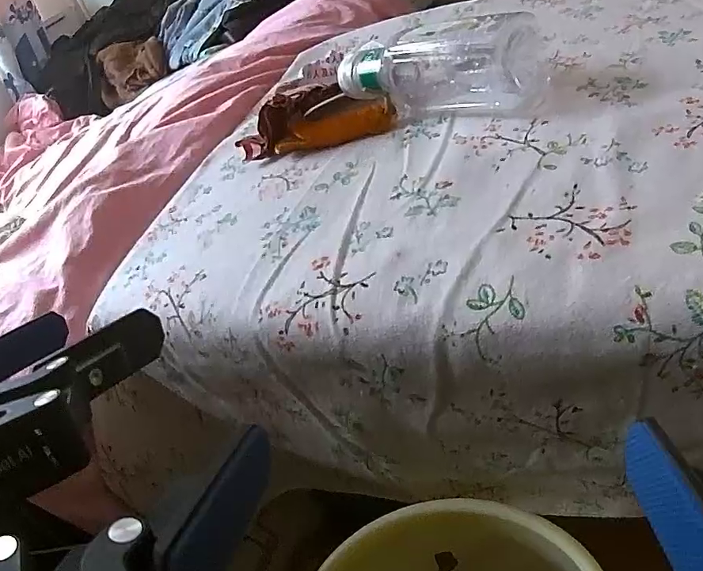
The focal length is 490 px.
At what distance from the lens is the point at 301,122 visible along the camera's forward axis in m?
0.34

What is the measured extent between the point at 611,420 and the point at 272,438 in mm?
228

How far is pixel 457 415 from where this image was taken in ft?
0.69

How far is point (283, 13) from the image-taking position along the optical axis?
0.74 metres

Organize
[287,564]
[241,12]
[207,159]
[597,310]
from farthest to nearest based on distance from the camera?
[241,12] > [287,564] > [207,159] > [597,310]

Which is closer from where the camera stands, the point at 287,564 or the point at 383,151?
the point at 383,151

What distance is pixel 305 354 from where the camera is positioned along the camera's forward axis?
21.7 centimetres

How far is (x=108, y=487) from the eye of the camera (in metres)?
0.35

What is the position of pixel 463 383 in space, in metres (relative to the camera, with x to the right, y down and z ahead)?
(0.044, 0.039, 0.188)

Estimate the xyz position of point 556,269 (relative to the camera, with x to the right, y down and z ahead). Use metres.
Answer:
(0.072, -0.006, 0.162)

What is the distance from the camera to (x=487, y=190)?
22.1cm

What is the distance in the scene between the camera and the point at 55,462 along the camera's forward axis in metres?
0.10

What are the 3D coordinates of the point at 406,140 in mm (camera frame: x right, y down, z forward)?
(33, -92, 299)

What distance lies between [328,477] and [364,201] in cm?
23.2

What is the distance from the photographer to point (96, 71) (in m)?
1.14

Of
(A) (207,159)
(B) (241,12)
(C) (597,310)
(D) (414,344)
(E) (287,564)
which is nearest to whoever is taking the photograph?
(C) (597,310)

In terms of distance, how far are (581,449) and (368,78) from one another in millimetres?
281

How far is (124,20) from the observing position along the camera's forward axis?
3.870ft

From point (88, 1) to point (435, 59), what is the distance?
1.78 meters

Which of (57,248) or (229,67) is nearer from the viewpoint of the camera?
(57,248)

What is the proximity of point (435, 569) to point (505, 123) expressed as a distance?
1.133 ft

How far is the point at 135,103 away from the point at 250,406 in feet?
2.55

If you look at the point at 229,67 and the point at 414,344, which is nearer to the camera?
the point at 414,344
